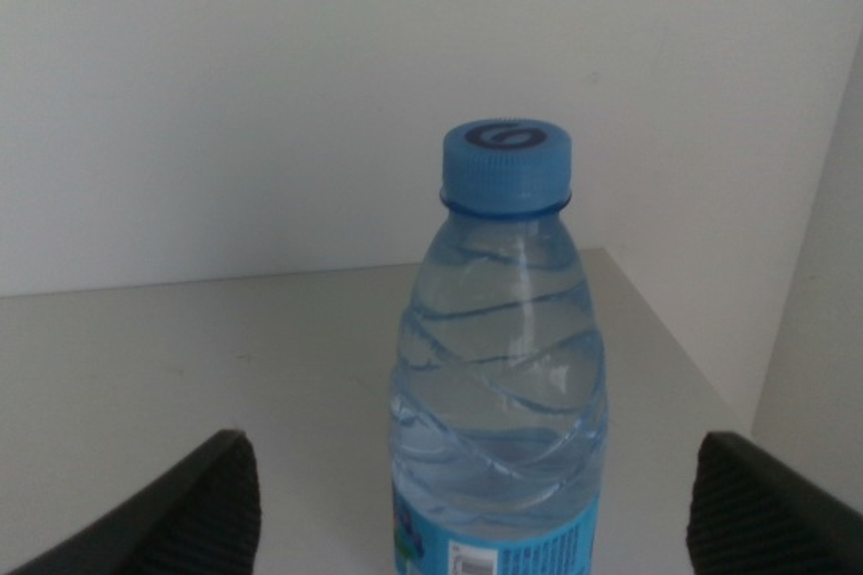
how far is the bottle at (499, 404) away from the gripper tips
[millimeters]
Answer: 78mm
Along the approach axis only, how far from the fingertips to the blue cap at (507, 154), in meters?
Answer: 0.069m
